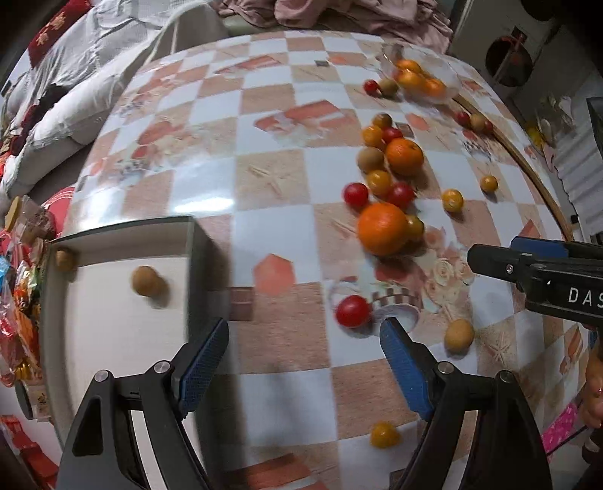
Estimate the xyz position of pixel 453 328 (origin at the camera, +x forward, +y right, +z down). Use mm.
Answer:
(143, 112, 53)

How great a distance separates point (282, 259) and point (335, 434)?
140mm

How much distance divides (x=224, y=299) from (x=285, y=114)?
19.9 cm

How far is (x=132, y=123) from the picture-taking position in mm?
228

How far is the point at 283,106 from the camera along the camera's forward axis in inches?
8.81

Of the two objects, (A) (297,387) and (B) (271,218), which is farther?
(B) (271,218)

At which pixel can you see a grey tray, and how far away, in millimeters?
(196, 264), 146 millimeters

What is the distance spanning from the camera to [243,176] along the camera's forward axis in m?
0.194

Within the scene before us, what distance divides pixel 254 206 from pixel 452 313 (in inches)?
7.40

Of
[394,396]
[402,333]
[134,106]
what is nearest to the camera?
[402,333]

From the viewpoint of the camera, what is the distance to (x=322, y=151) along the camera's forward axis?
8.01 inches

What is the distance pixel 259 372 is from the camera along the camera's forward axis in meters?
0.149

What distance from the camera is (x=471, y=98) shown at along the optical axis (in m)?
0.259

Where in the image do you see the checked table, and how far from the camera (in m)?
(264, 177), 0.194 m

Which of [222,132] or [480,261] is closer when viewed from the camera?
[480,261]

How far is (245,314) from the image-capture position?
0.528ft

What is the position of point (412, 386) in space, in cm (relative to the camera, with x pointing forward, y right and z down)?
(7.0, 4.1, 4.8)

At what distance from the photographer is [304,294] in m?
0.166

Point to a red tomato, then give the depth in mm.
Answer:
(352, 311), 146 mm

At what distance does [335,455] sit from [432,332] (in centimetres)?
12.3
